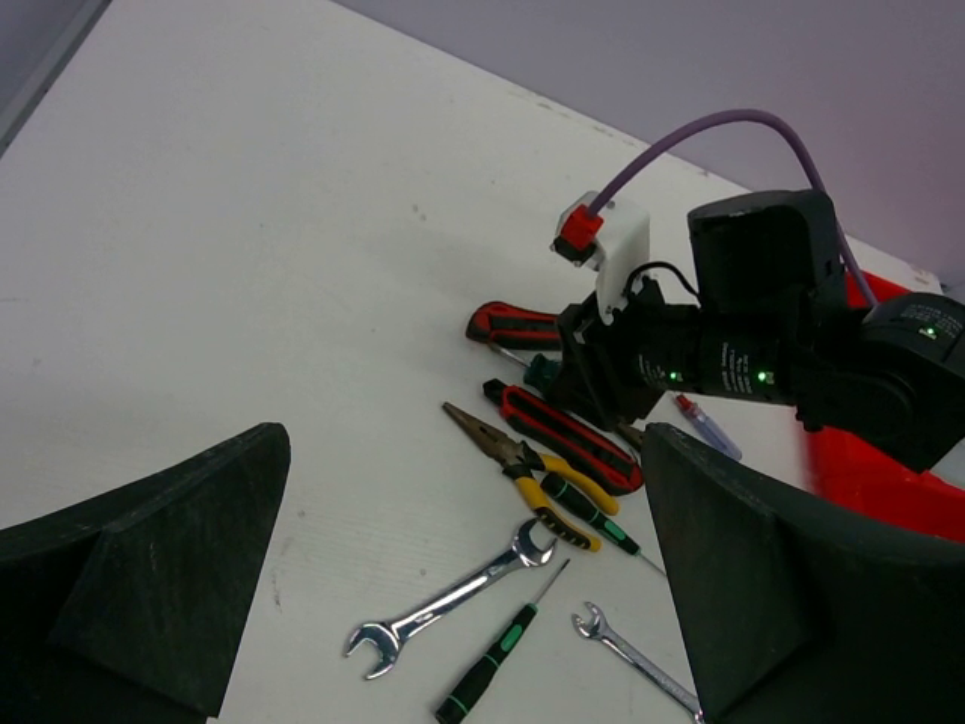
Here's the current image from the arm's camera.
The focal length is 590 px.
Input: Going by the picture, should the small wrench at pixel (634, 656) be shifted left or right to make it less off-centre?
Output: left
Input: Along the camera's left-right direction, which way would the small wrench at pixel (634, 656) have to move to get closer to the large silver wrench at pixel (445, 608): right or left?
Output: left
